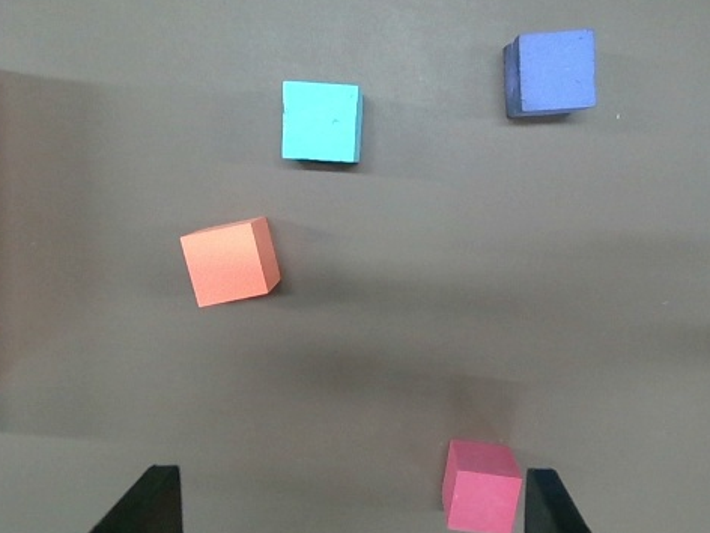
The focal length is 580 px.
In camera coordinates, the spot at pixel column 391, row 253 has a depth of 533mm.
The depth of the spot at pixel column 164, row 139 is 523mm.
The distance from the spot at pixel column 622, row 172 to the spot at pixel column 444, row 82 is 179mm.
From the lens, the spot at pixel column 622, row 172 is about 509mm away.
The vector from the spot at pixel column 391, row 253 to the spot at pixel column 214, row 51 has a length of 233mm.
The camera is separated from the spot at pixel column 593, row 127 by 503mm.
